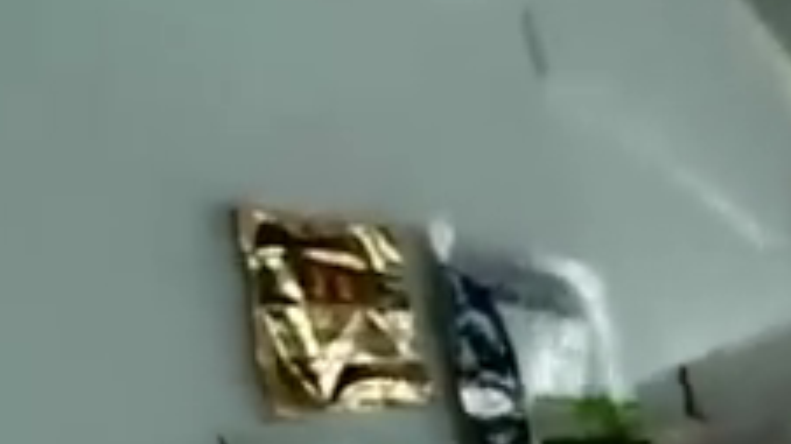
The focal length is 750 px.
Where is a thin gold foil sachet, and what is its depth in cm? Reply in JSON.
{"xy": [330, 291], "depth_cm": 21.9}
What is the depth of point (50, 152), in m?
0.17
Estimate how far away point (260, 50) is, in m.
0.23
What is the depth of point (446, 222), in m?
0.28
